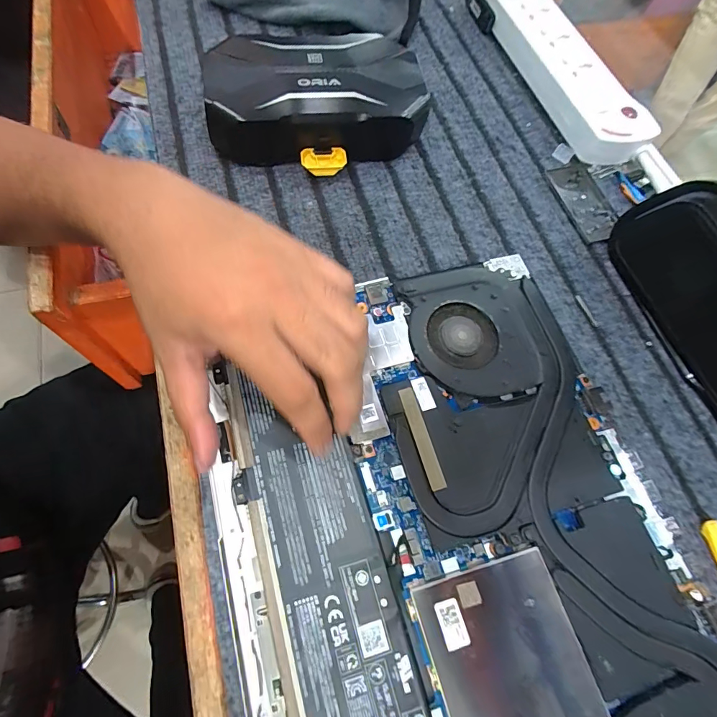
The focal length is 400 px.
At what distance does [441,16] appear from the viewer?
0.442 meters

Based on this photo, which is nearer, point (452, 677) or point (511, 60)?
point (452, 677)

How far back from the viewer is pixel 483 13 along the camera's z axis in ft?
1.423

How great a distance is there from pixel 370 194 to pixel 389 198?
16 mm

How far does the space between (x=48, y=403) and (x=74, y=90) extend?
464mm

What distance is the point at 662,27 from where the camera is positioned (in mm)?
1358

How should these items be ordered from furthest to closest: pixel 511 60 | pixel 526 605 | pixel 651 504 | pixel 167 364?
pixel 511 60, pixel 651 504, pixel 526 605, pixel 167 364

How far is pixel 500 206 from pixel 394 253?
110 mm

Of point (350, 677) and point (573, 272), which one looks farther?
point (573, 272)

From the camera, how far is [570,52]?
1.316ft

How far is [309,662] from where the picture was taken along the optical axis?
0.674ft

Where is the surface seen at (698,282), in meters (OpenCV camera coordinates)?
(0.228, -0.054, 0.300)

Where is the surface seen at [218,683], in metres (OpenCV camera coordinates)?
(-0.075, 0.168, 0.215)

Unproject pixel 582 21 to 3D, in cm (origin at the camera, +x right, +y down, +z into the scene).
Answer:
(70.6, -108.7, 130.8)

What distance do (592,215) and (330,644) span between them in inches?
14.92

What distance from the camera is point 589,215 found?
36.8 cm

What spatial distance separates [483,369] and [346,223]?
15.7 cm

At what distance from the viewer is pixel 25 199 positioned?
202 millimetres

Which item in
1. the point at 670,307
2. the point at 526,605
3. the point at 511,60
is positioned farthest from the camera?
the point at 511,60

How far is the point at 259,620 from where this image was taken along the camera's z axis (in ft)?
0.702

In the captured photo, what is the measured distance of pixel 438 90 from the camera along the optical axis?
0.398m

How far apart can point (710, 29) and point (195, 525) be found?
1880mm

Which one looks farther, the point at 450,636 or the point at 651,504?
the point at 651,504
